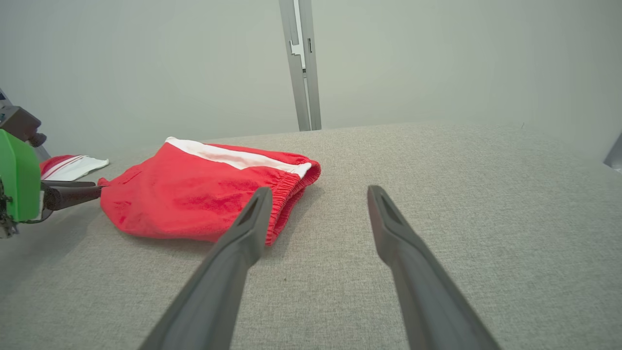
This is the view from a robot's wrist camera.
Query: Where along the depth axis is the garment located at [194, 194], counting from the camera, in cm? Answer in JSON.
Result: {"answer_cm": 24.2}
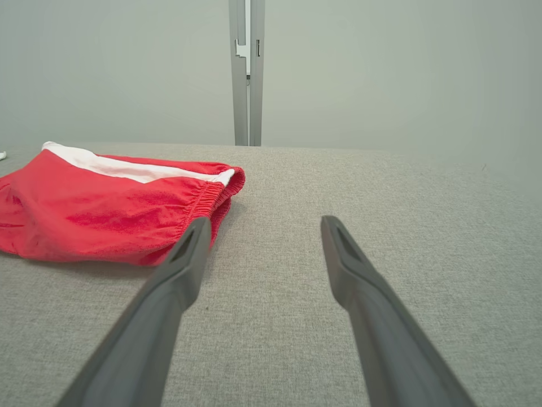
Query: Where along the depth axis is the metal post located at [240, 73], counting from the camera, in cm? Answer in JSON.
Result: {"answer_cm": 67.5}
